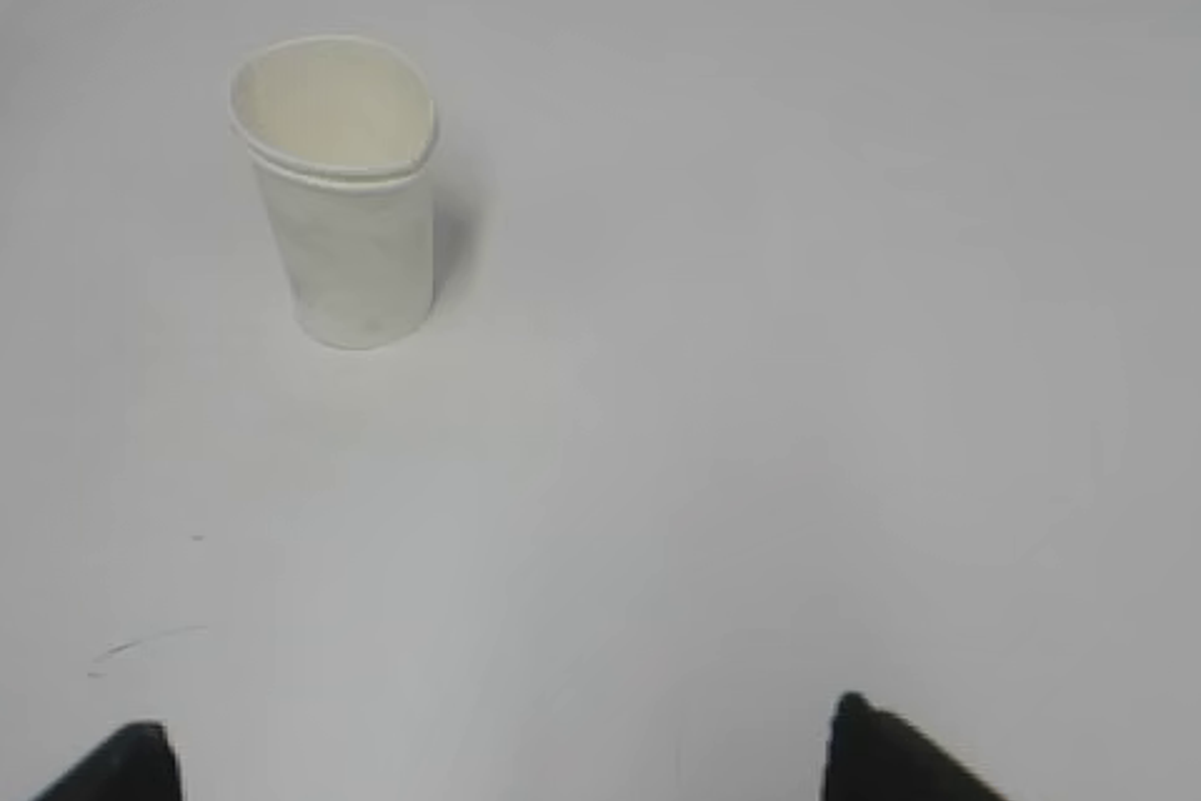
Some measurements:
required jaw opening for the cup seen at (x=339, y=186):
2.3 inches
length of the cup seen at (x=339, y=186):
4.2 inches
